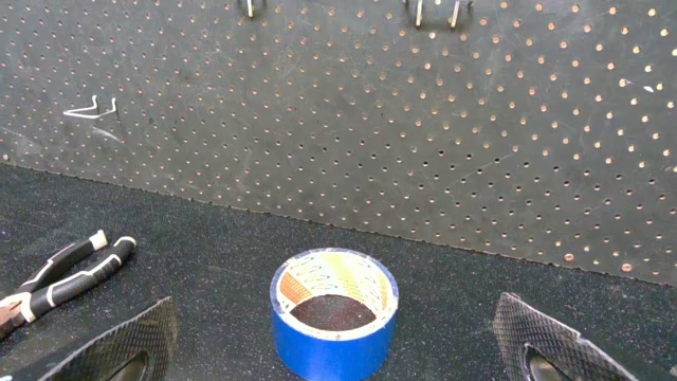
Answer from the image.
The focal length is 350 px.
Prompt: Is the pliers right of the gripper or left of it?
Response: left

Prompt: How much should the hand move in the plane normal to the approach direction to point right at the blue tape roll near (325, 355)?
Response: 0.4 inches to the left / 4.8 inches down

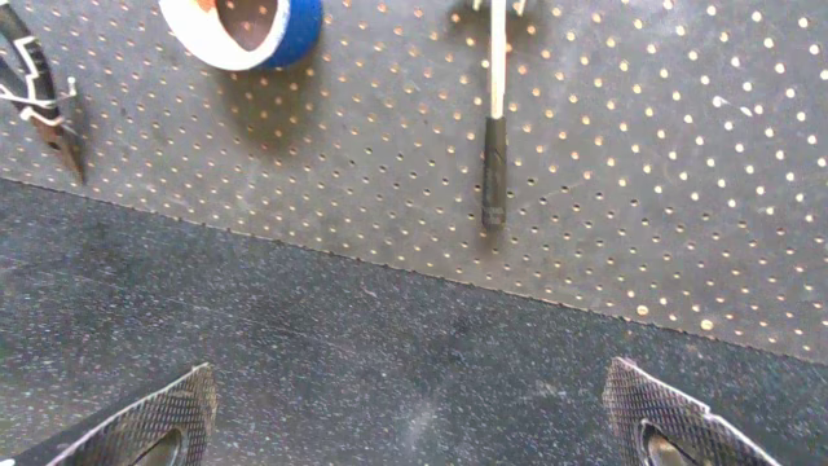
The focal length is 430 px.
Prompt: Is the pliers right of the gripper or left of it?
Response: left

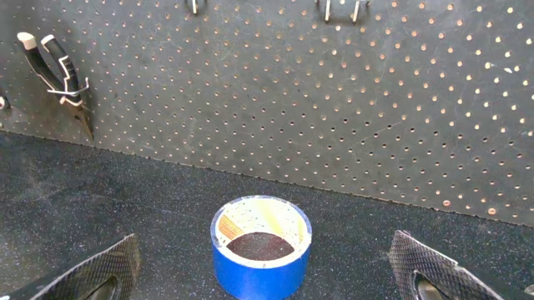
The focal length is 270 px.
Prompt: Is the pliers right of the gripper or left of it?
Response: left

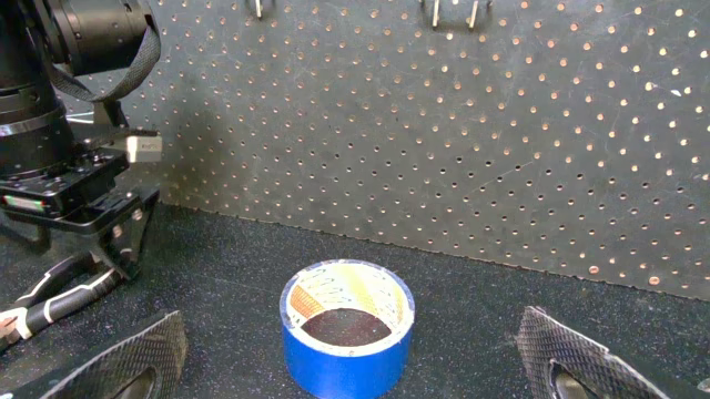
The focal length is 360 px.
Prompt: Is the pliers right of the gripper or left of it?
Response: left

